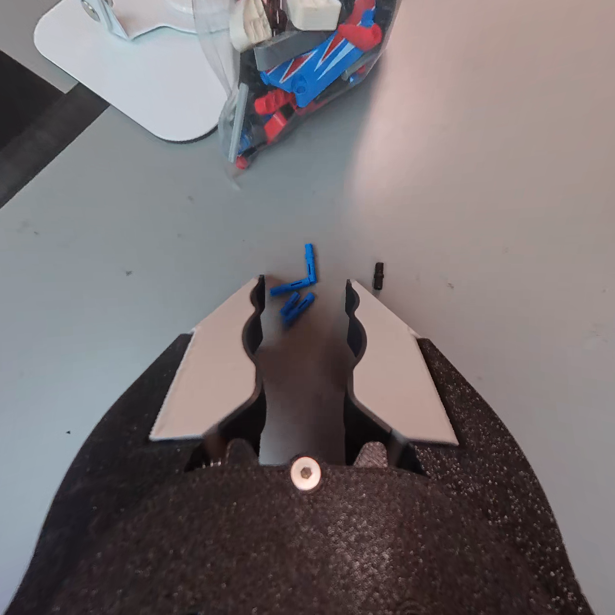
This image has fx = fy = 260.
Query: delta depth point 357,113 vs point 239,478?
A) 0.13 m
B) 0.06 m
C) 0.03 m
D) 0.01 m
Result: A)
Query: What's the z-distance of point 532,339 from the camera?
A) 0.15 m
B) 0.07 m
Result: A)
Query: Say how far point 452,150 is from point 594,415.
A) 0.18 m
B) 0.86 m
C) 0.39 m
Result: A)
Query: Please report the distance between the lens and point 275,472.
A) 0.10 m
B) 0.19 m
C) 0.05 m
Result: C)
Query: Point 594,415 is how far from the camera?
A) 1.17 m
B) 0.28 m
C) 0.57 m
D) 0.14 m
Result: D)
